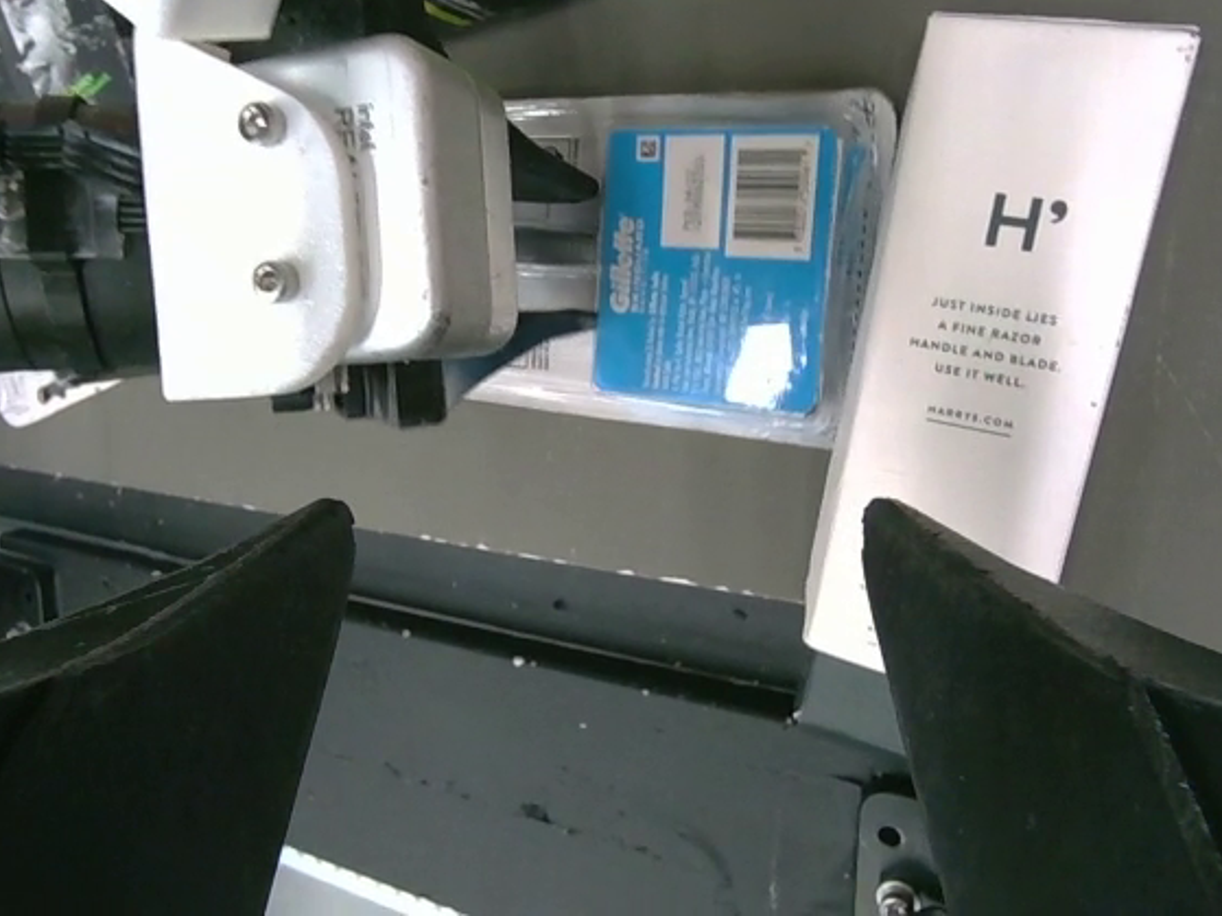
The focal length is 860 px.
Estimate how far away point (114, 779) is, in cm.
7.9
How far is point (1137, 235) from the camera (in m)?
0.19
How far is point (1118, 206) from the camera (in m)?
0.19
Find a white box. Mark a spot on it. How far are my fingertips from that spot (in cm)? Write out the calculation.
Where the fingertips would meet: pixel (605, 514), depth ≈ 14.9 cm
White box: pixel (1037, 134), depth ≈ 19.4 cm
Forward = object depth − fingertip depth = 19.4 − 14.9 = 4.5 cm
Right of the fingertips ≈ 9.7 cm
Down from the fingertips ≈ -8.0 cm
Total distance = √(forward² + right² + down²) = √(4.5² + 9.7² + (-8.0)²) = 13.4 cm
